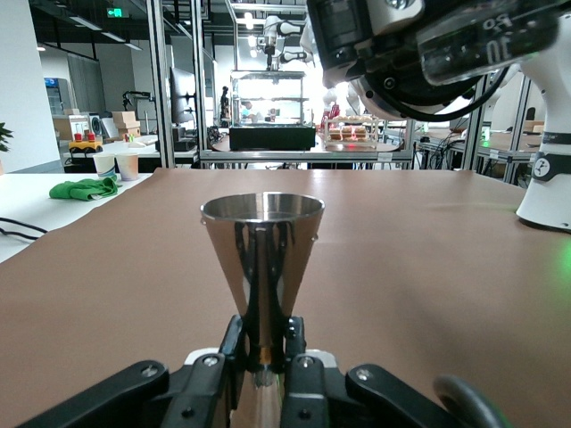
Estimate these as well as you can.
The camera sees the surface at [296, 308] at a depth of 41.3 centimetres.
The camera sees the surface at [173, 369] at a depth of 31.4 centimetres.
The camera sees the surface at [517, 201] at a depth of 90.1 centimetres.
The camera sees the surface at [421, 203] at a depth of 87.5 centimetres.
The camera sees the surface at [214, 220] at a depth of 11.7 centimetres.
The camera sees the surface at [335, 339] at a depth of 35.8 centimetres.
